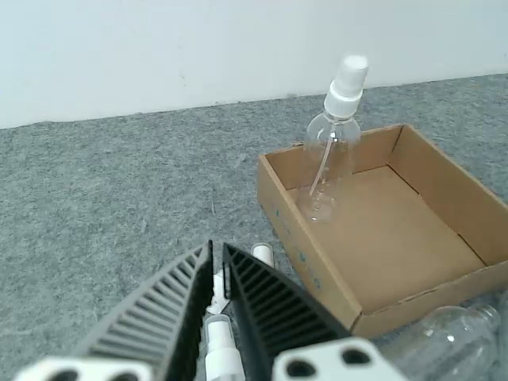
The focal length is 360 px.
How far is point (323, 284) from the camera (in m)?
0.23
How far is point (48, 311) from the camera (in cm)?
24.7
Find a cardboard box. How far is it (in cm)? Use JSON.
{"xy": [298, 230], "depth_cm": 25.1}
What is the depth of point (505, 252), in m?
0.27
